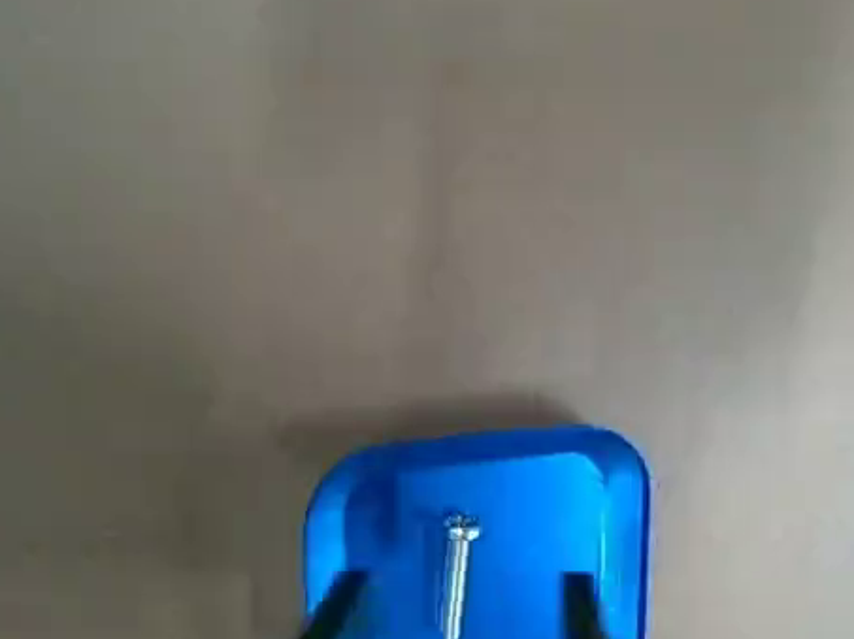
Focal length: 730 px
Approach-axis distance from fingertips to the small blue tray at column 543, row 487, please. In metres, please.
approximately 0.034m
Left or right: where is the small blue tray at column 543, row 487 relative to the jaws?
right
